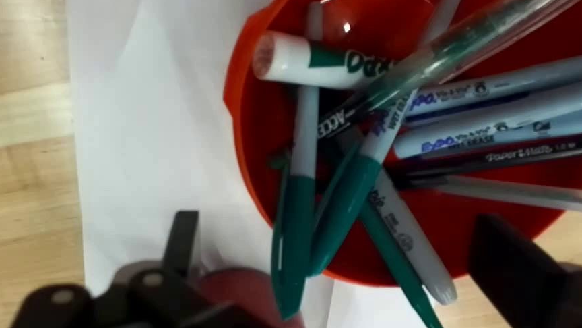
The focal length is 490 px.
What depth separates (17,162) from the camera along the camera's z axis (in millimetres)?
249

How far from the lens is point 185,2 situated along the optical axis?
23.1cm

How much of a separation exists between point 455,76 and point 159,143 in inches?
5.75

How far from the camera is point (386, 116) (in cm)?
20.1

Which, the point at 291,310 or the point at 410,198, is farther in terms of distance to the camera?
the point at 410,198

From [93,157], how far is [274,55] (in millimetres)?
126

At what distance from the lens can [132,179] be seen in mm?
260

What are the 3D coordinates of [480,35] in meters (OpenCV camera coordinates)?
(0.065, -0.044, 0.180)

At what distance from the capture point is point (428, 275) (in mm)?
194

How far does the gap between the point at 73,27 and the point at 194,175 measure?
0.310ft

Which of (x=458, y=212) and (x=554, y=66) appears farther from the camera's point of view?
(x=458, y=212)

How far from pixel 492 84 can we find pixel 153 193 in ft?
0.565

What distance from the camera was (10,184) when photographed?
0.829 feet

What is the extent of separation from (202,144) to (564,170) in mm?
162

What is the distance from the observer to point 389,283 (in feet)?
0.668

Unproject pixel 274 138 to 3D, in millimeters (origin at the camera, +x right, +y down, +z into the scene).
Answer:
(-7, -11, 211)

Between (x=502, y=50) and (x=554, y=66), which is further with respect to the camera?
(x=502, y=50)

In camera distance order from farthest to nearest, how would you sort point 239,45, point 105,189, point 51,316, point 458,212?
point 105,189 → point 458,212 → point 239,45 → point 51,316

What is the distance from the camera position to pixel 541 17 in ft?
0.582

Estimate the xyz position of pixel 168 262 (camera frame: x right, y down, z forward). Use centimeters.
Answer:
(-3.1, 2.5, 12.1)

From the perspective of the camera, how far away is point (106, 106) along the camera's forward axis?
0.244 metres

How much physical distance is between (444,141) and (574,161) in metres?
0.047

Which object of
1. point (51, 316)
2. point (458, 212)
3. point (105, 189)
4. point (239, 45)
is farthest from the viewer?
point (105, 189)
